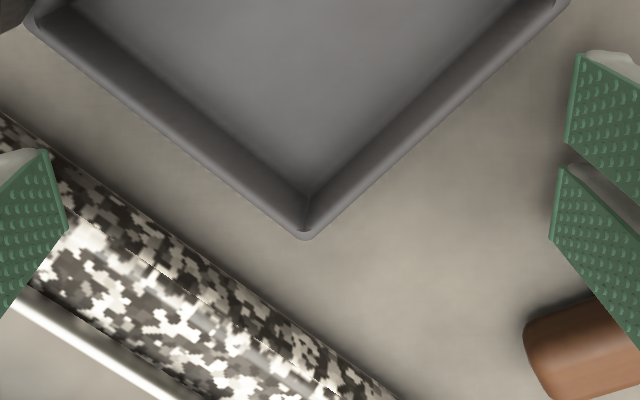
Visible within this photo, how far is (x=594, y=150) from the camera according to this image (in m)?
0.161

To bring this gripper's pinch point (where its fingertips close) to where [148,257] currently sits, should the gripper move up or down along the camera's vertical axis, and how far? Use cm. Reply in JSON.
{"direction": "down", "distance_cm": 2.5}

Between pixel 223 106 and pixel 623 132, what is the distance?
11.1 centimetres

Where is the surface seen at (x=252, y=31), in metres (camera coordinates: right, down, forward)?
(-0.019, -0.048, 0.174)

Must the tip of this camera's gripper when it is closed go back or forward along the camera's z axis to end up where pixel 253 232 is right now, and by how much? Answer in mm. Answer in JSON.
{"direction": "forward", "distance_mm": 38}

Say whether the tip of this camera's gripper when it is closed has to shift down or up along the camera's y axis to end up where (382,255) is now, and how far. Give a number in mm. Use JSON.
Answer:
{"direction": "down", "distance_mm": 26}

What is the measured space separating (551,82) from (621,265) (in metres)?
0.059

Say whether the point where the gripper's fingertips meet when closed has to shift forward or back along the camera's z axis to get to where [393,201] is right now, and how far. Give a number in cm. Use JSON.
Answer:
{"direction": "forward", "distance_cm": 2.8}

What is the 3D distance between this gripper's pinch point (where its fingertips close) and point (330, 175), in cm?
2.0

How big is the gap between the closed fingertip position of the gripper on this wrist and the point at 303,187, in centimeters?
2.2

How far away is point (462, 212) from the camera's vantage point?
0.204m

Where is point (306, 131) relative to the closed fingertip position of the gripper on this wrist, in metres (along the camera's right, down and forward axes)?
(-0.001, -0.015, 0.012)

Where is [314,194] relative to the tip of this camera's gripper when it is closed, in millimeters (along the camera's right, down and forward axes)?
(1, 5, 22)

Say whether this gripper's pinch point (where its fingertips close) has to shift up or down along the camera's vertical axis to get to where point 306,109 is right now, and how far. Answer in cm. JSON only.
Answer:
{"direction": "up", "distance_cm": 2.1}

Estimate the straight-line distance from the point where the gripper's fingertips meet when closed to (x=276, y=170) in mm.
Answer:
22

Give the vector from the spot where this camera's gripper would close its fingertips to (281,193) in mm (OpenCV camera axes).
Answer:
(-9, 4, 12)

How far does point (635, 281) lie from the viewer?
14.6 cm

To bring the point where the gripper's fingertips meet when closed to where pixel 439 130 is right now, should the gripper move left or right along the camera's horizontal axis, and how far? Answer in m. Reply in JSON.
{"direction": "right", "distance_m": 0.040}

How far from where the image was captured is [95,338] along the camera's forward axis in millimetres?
197

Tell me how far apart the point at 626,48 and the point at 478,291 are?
95 mm
